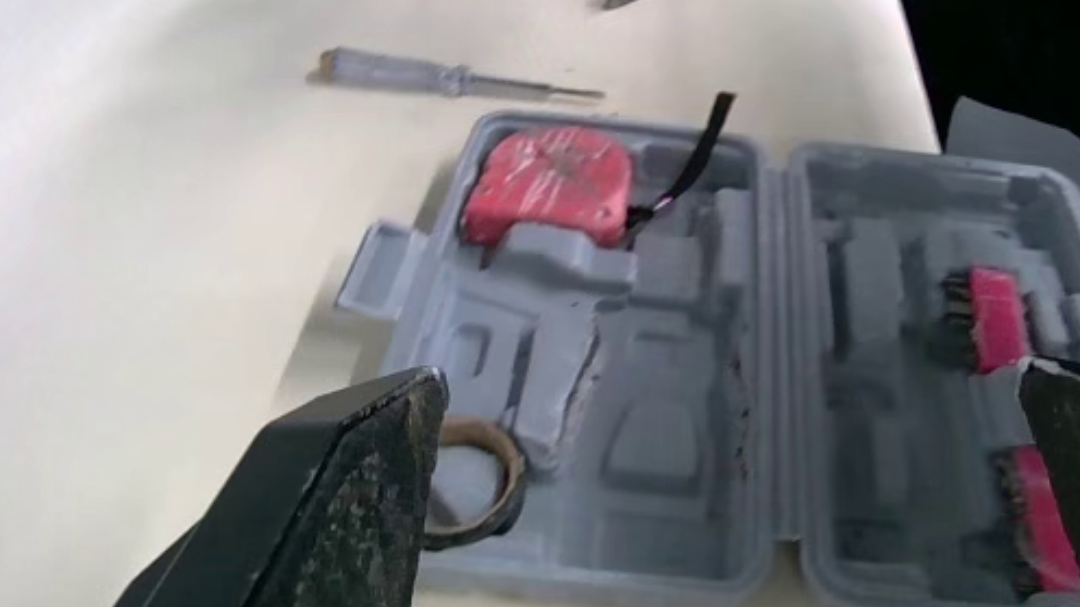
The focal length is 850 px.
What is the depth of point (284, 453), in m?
0.07
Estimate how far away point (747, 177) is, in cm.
34.2
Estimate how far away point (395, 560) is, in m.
0.08
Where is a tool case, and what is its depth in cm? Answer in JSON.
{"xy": [743, 381], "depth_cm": 27.9}
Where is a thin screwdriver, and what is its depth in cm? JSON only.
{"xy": [345, 66], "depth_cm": 38.4}
